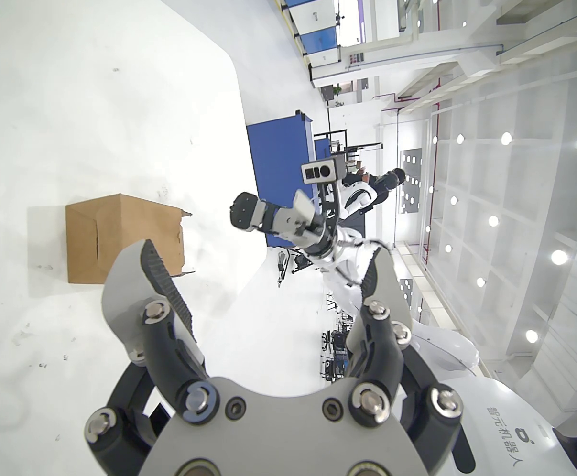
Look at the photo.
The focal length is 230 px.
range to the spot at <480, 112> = 5.517 meters
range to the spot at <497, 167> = 5.084 meters
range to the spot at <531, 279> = 4.349 meters
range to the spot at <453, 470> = 0.236 meters
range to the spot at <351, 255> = 0.401 meters
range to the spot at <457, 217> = 6.544 meters
